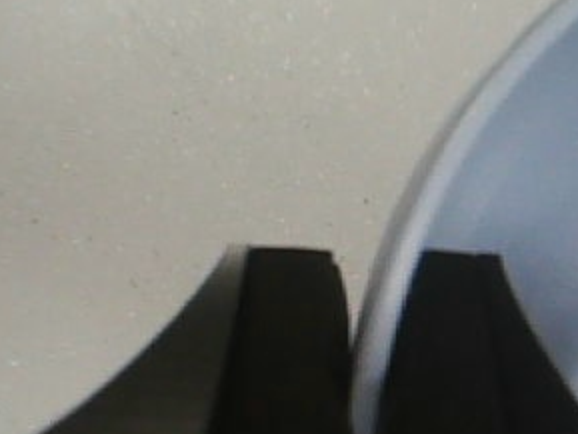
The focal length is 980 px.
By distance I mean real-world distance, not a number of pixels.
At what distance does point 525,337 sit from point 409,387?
0.015 meters

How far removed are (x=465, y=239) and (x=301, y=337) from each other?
0.168 ft

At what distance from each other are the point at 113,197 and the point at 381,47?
0.075 meters

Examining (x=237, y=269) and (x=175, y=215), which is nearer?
(x=237, y=269)

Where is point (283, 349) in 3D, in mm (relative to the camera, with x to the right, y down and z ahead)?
(0, 13, 99)

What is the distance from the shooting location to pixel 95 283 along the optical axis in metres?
0.246

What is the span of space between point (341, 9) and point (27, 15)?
0.079 m

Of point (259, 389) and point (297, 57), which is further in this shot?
point (297, 57)

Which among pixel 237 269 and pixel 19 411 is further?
pixel 19 411

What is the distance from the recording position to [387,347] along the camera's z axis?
0.332ft

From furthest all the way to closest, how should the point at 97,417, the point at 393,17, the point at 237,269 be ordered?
the point at 393,17
the point at 237,269
the point at 97,417

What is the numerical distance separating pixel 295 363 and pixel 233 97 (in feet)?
0.498

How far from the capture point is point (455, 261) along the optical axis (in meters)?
0.114

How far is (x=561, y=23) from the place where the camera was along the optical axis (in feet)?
0.431

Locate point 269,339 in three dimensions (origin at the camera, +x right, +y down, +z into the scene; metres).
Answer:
(-0.002, 0.012, 0.100)

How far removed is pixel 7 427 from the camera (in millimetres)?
250

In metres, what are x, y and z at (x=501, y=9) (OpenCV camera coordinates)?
(0.051, -0.050, 0.231)

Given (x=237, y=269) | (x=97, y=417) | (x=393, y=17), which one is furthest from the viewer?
(x=393, y=17)

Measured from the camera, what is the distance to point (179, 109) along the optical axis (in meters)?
0.243

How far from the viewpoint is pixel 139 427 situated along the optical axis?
8.2 cm

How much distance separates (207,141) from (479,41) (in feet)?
0.233

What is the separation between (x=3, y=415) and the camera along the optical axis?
0.820ft

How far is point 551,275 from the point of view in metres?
0.154
